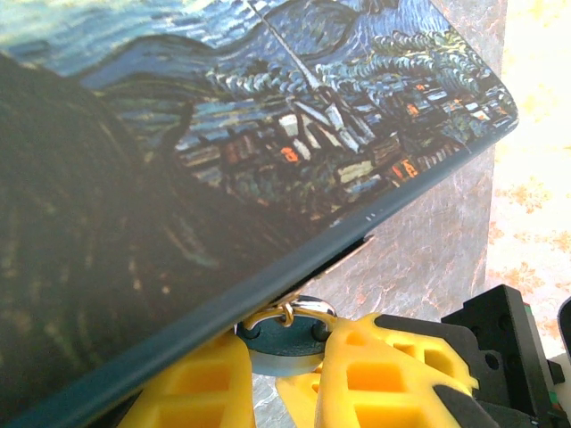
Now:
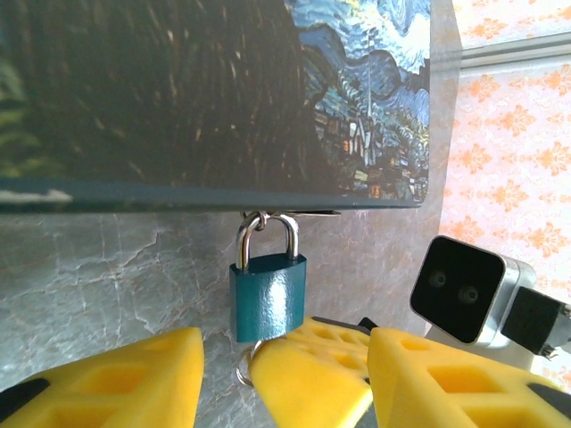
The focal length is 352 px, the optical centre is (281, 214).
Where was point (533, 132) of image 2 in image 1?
out of view
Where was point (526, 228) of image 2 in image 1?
out of view
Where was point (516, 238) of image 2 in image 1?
out of view
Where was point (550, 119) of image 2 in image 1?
out of view
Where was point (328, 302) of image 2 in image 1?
hidden
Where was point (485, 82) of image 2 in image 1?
out of view
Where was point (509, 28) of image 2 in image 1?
out of view
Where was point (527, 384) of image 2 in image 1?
on the gripper
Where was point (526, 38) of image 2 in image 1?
out of view
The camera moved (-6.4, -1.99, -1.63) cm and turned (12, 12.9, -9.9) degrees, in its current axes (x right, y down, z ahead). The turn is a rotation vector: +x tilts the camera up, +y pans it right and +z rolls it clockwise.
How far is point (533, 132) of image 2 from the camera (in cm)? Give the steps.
Same point in image 1: out of view, so can't triangulate
Depth ~ 62.2 cm
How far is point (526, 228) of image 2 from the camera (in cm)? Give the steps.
Same point in image 1: out of view, so can't triangulate
Depth ~ 60.3 cm
